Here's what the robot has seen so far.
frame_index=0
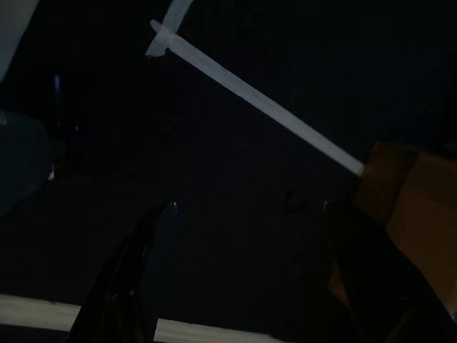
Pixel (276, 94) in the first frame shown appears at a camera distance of 56.2 cm.
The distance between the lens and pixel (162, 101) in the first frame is 51.4 cm.
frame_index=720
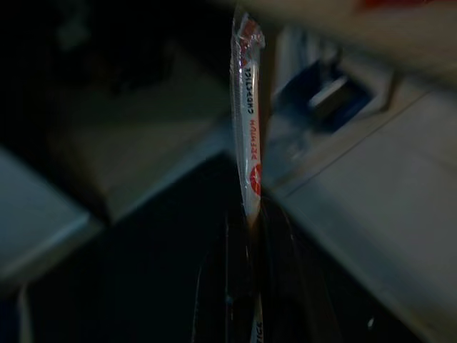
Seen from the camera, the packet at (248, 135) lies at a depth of 9.3 cm.
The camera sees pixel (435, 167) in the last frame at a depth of 86.0 cm.
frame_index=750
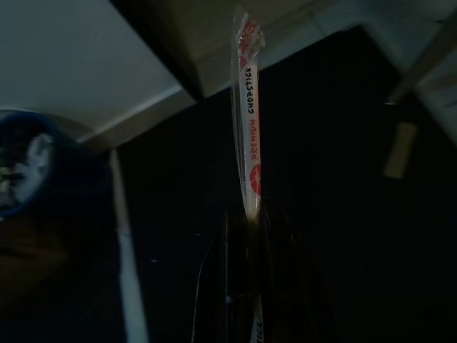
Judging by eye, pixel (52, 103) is 83.5 cm from the camera.
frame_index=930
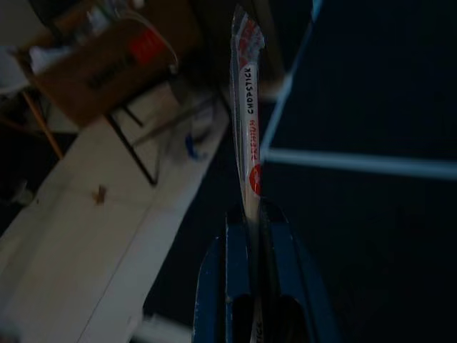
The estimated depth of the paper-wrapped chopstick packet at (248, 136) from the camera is 10.2 cm.
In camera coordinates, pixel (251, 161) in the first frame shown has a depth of 57.9 cm.
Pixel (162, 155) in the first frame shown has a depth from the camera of 53.4 cm.
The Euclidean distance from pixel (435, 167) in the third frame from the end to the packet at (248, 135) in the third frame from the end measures 97.9 cm.
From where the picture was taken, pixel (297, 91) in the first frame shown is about 57.4 cm away.
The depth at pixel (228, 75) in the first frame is 53.2 cm.
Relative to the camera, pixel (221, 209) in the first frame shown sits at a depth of 58.5 cm.
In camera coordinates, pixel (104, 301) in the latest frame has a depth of 91.6 cm.
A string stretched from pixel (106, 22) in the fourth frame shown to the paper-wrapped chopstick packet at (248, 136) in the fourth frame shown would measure 79.6 cm.
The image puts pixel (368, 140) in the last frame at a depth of 89.2 cm.
